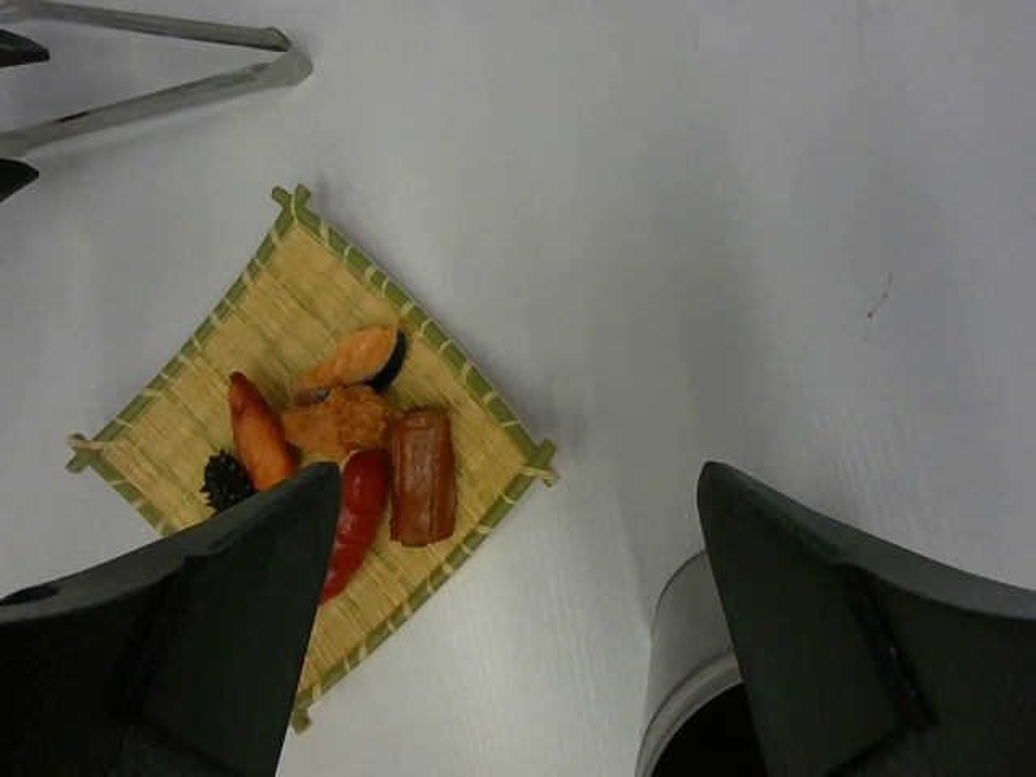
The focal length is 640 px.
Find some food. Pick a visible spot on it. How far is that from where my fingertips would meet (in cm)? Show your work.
Where the fingertips would meet: at (516, 478), depth ≈ 14.9 cm
Food: at (423, 445), depth ≈ 32.9 cm
Forward = object depth - fingertip depth = 32.9 - 14.9 = 18.0 cm
Right of the fingertips ≈ -5.1 cm
Down from the fingertips ≈ 0.7 cm
Total distance = √(forward² + right² + down²) = √(18.0² + (-5.1)² + 0.7²) = 18.7 cm
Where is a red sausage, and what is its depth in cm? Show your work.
Pixel: (365, 476)
Edge pixels: (349, 579), (370, 450)
Apparent size = √((370 - 349)² + (579 - 450)²) = 131 px
Real size ≈ 7.2 cm
Depth = focal length × real size / apparent size = 640 × 7.2 / 131 = 35.2 cm
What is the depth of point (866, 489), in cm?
30.1
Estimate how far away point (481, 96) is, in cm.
34.9
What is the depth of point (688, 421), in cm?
32.1
